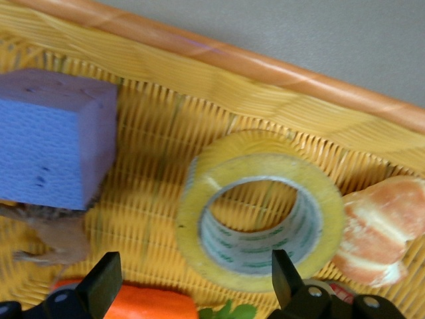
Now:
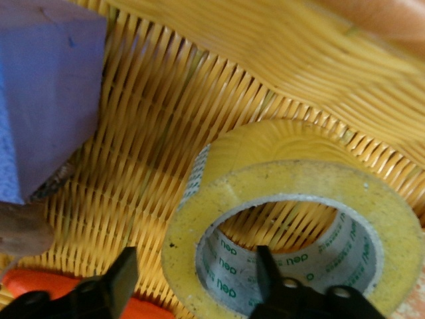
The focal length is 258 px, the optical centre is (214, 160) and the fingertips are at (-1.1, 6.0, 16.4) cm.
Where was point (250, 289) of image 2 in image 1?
[243, 256]
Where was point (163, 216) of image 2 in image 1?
[171, 216]
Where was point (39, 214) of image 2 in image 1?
[80, 228]
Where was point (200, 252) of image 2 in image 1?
[200, 228]
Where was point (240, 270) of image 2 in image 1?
[235, 245]
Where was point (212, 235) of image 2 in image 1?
[209, 220]
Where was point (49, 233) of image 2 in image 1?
[87, 243]
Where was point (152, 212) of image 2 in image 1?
[162, 214]
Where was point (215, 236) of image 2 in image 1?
[212, 223]
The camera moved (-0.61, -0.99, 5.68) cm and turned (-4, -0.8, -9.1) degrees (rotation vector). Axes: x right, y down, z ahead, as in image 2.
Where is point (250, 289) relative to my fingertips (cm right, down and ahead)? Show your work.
Same point in image 1: (243, 256)
Lens distortion: small
Without the rotation = (243, 256) rotated by (4, 0.8, 9.1) degrees = (232, 240)
Parallax in y = 240 - 289 = -49 px
Pixels from centre = 240 - 160 = 80 px
Depth = (focal length · move down - pixels from centre · move ahead) / parallax = (258 · (-0.99) - 80 · 5.68) / (-49) = (-255.42 - 454.4) / (-49) = -709.82 / (-49) = 14.5 cm
Right of the camera = (x - centre x) · depth / focal length = (250 - 214) · 14.5 / 258 = 2.0 cm
Down from the camera = (y - centre y) · depth / focal length = (289 - 160) · 14.5 / 258 = 7.2 cm
Offset = (right, down, depth) - fingertips = (2.0, 7.2, 14.5) - (-1.1, 6.0, 16.4) = (3.1, 1.2, -1.9) cm
Is that point where the fingertips would close? maybe
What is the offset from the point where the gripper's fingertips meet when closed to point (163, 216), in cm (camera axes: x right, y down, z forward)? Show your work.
Same point in image 1: (171, 216)
Lens distortion: small
Without the rotation = (171, 216) rotated by (4, 0.8, 9.1) degrees = (168, 190)
Parallax in y = 190 - 216 = -26 px
Pixels from centre = 190 - 160 = 30 px
Depth = (focal length · move down - pixels from centre · move ahead) / parallax = (258 · (-0.99) - 30 · 5.68) / (-26) = (-255.42 - 170.4) / (-26) = -425.82 / (-26) = 16.4 cm
Right of the camera = (x - centre x) · depth / focal length = (163 - 214) · 16.4 / 258 = -3.2 cm
Down from the camera = (y - centre y) · depth / focal length = (216 - 160) · 16.4 / 258 = 3.6 cm
Offset = (right, down, depth) - fingertips = (-3.2, 3.6, 16.4) - (-1.1, 6.0, 16.4) = (-2.1, -2.4, 0.0) cm
Is that point where the fingertips would close? no
